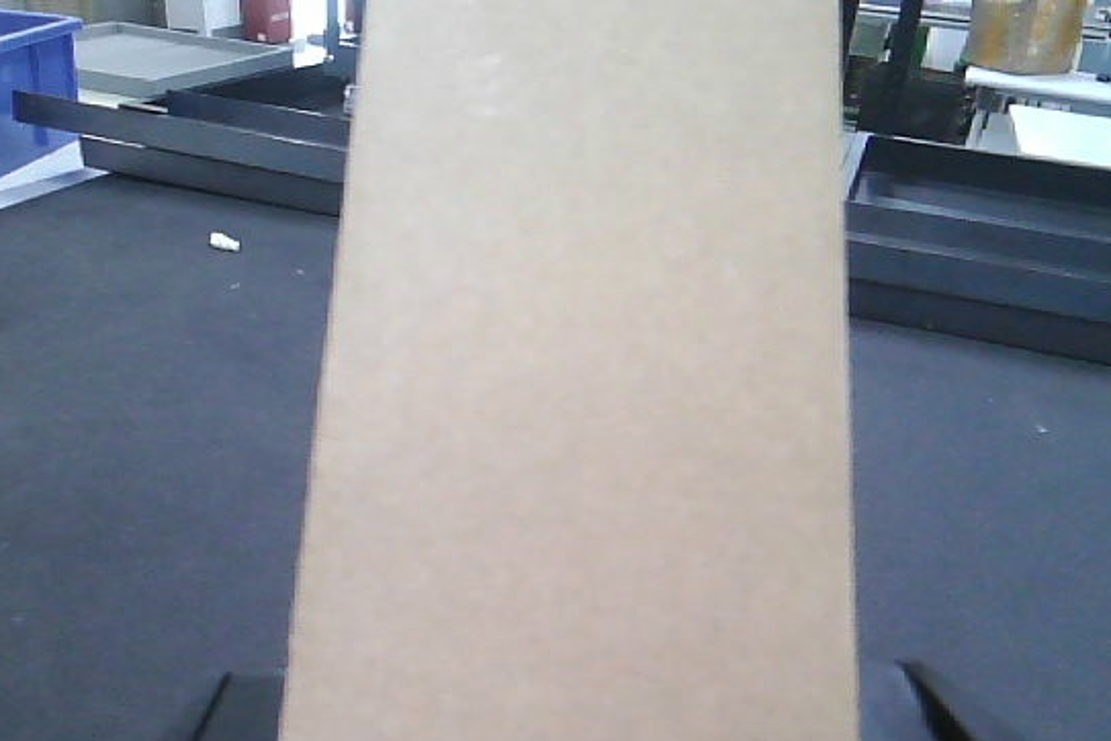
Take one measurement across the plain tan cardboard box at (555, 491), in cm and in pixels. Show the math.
True span: about 4.6 cm
Endpoints: (312, 491), (848, 491)
Span in pixels = 848 - 312 = 536 px
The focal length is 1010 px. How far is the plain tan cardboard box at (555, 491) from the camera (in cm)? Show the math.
Depth = focal length * true span / span in pixels = 1010 * 4.6 / 536 = 8.7 cm
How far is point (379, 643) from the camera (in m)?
0.083
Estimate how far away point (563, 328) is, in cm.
8.9
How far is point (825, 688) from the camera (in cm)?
8.3
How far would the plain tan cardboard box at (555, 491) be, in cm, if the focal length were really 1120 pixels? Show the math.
Depth = focal length * true span / span in pixels = 1120 * 4.6 / 536 = 9.6 cm
